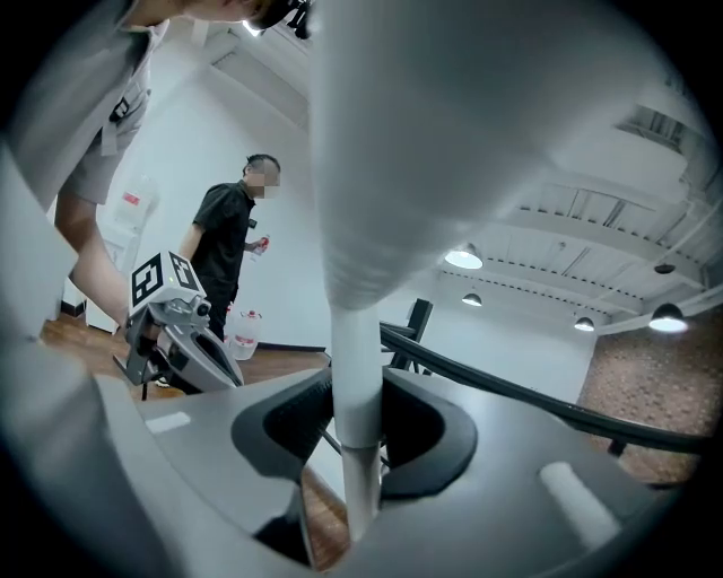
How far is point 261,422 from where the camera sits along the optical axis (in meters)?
0.05

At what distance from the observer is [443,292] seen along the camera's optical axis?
5407 mm

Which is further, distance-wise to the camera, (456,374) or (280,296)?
(280,296)

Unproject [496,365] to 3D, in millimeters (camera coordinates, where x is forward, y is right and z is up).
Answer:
(3825, 4011, -2336)

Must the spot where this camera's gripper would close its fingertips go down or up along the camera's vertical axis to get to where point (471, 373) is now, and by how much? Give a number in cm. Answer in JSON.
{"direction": "down", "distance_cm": 28.1}

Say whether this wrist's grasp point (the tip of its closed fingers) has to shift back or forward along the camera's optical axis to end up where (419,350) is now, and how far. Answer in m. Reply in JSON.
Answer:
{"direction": "forward", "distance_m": 0.582}

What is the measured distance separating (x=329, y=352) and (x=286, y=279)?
1.52 meters

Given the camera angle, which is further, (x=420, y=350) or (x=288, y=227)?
(x=288, y=227)

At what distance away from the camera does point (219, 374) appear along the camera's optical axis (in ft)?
0.46

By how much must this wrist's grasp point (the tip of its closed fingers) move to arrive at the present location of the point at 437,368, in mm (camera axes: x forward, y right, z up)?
(509, 336, -292)

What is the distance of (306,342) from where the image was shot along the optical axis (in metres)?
2.46

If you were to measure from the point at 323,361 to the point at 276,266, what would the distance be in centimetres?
160.0

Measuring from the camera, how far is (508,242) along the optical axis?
2530 millimetres

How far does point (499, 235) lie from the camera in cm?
251.2

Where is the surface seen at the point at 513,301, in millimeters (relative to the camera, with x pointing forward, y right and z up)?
(4026, 4668, -534)

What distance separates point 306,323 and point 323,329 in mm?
342

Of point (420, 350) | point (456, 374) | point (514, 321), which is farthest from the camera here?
point (514, 321)

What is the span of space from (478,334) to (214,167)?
257.30 inches

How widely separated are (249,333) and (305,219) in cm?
146.2

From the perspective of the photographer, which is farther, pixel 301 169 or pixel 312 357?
pixel 312 357

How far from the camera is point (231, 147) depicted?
3.871 ft

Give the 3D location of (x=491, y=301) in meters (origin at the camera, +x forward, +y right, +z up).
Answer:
(4.431, 4.148, -0.550)

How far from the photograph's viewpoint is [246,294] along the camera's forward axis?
1.72 m

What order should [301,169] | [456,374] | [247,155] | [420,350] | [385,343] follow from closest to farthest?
[456,374] < [420,350] < [385,343] < [247,155] < [301,169]

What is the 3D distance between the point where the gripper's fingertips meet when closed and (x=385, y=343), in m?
0.76

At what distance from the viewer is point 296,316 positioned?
7.343 feet

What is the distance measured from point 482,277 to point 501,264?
142.7 cm
